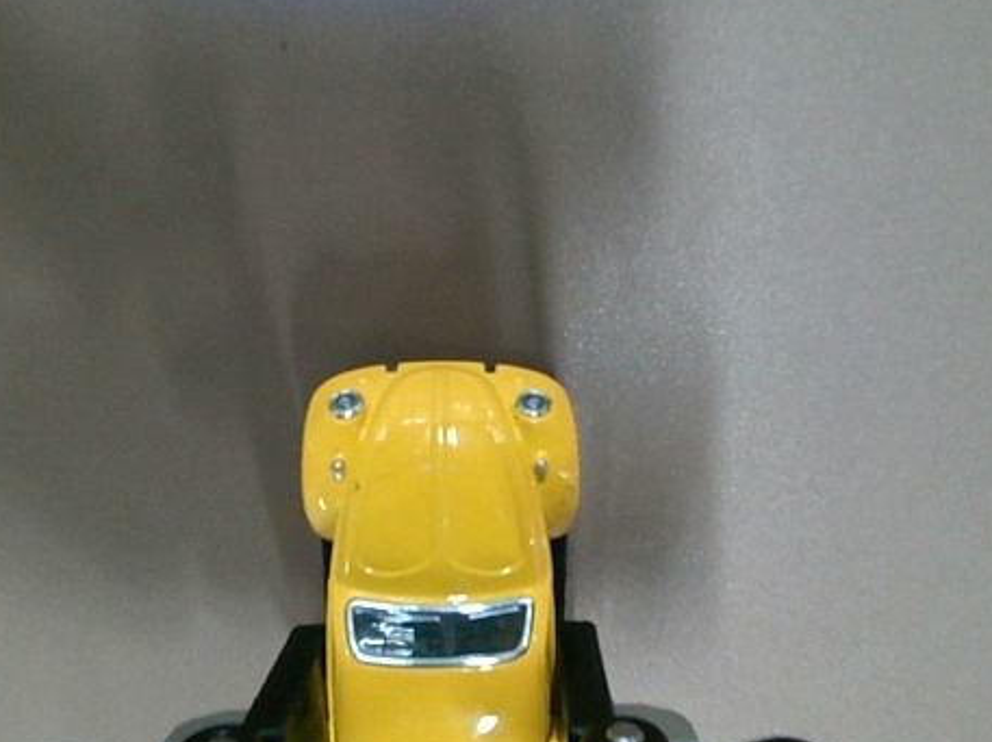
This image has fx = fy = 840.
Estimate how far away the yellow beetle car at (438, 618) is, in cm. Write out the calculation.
Actual span ≈ 3.4 cm
Opposite edges: (326, 618), (554, 618)
Span in pixels = 554 - 326 = 228 px
Depth = focal length * actual span / span in pixels = 840 * 3.4 / 228 = 12.5 cm
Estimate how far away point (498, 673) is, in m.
0.125
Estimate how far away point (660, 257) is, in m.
0.147
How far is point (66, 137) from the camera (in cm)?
14.0
